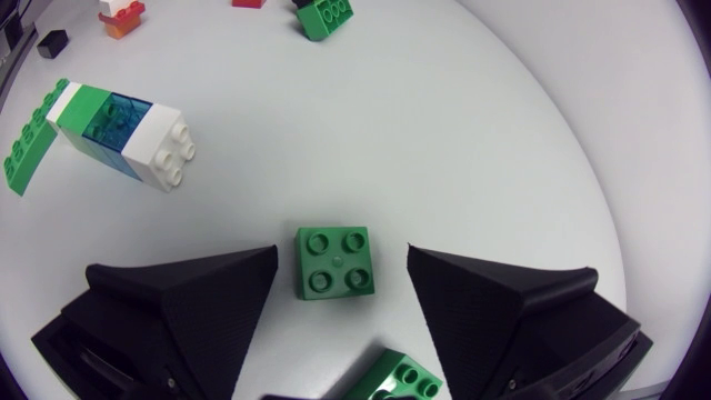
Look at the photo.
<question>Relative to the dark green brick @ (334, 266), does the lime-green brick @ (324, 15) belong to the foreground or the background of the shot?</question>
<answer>the background</answer>
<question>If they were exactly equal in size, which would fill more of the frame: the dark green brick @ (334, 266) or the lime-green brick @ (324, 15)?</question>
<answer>the dark green brick</answer>
